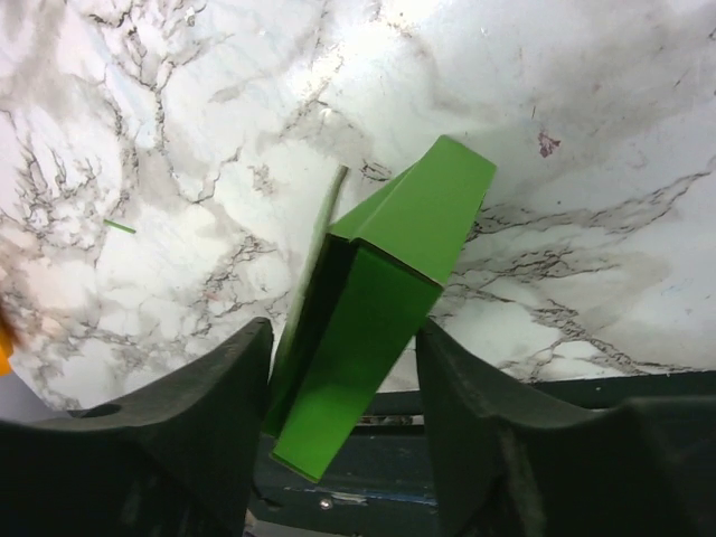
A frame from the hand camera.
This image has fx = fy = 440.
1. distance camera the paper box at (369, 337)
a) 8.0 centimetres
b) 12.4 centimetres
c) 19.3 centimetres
b
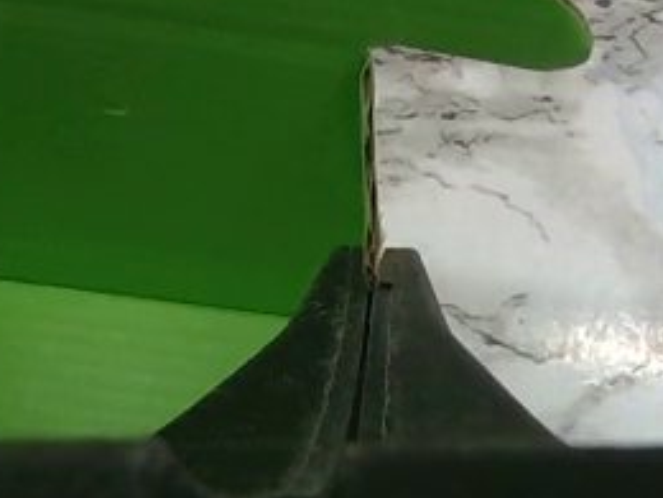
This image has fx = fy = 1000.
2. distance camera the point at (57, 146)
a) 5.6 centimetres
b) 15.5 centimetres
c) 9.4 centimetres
b
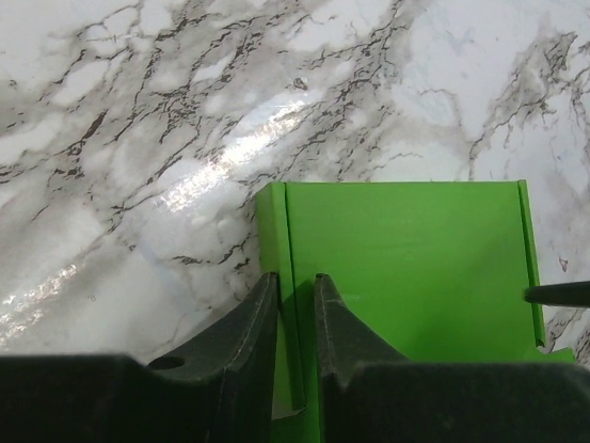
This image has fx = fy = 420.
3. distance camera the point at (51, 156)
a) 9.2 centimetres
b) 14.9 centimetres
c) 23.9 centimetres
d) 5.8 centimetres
b
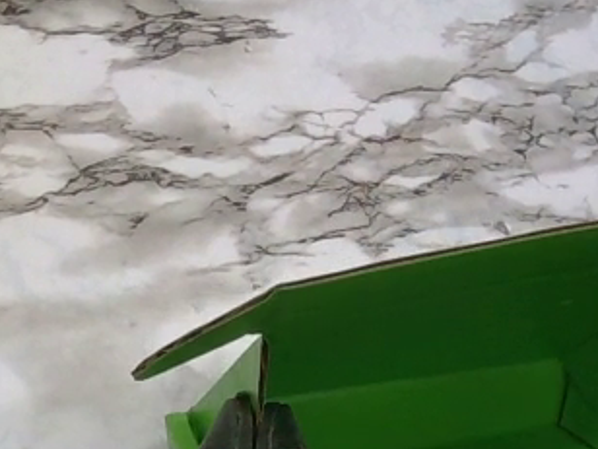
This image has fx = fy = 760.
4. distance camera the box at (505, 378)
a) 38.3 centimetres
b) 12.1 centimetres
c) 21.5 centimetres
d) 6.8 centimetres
c
